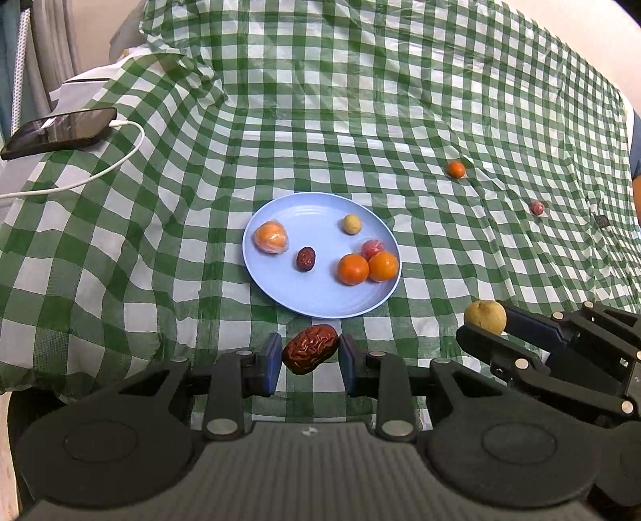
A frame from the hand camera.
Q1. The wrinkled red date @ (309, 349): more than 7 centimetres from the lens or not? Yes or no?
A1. Yes.

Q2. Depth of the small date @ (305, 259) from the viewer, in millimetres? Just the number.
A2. 350

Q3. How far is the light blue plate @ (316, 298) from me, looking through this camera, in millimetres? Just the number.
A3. 338

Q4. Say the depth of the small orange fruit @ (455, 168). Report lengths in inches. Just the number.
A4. 20.7

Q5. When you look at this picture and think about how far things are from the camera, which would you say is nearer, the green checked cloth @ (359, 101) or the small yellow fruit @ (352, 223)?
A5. small yellow fruit

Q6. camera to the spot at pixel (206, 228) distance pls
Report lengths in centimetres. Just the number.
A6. 36.9

